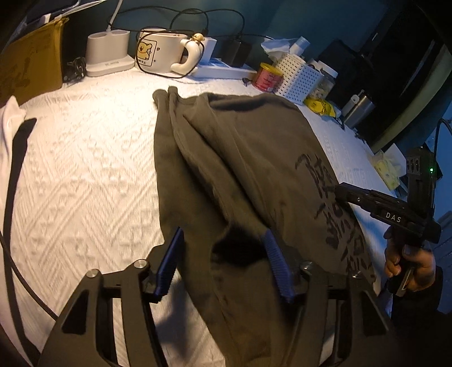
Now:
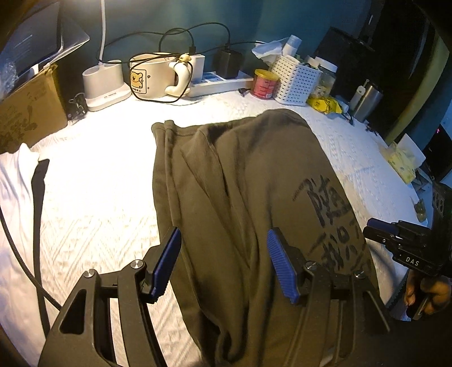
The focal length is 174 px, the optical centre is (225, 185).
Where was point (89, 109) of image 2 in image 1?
[87, 74]
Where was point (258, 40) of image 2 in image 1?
[268, 36]
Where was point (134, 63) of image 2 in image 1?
[145, 33]
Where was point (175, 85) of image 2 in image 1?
[182, 63]
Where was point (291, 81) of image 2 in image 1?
[294, 79]
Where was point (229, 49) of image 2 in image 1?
[240, 39]
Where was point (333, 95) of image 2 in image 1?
[328, 99]
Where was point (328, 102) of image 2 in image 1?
[324, 104]
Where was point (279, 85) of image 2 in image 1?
[282, 81]
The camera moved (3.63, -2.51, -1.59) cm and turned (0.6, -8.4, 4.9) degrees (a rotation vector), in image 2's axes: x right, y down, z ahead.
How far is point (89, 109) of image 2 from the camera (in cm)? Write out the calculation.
Match in image 1: (87, 74)
Lens distortion: too large to triangulate
Depth: about 23.5 cm
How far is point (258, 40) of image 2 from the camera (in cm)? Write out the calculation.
Match in image 1: (268, 36)
Lens distortion: too large to triangulate
Depth: about 29.5 cm
